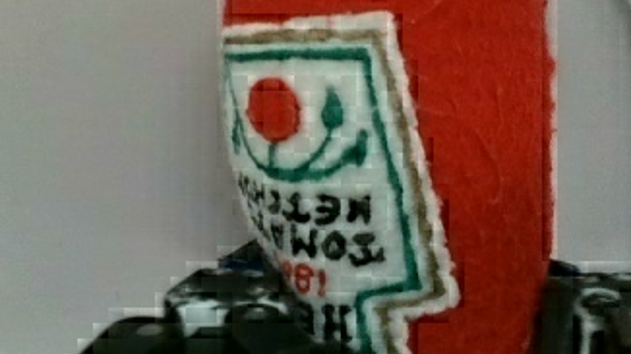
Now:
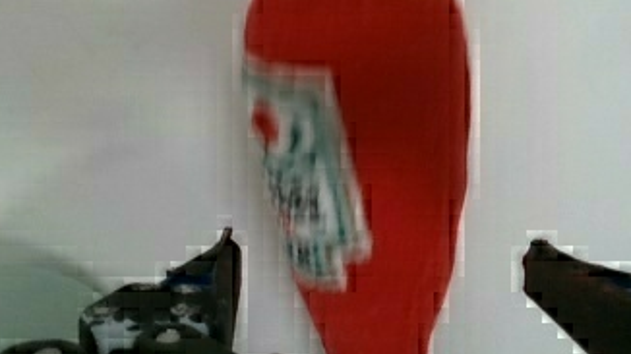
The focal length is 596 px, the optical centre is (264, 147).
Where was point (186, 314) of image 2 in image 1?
on the gripper
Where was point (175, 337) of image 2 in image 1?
on the gripper
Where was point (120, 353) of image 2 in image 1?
on the gripper
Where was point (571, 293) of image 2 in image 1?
moved
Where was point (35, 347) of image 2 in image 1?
on the gripper
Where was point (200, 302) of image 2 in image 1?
on the gripper
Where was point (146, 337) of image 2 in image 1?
on the gripper
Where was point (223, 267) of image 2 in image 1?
on the gripper
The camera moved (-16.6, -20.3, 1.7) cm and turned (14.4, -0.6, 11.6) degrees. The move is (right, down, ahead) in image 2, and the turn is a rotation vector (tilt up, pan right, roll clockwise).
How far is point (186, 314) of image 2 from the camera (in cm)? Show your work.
In image 1: it moves with the camera, so can't triangulate
Estimated depth ~ 11.1 cm
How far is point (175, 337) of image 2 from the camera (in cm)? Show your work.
In image 1: it moves with the camera, so can't triangulate
Estimated depth ~ 9.9 cm
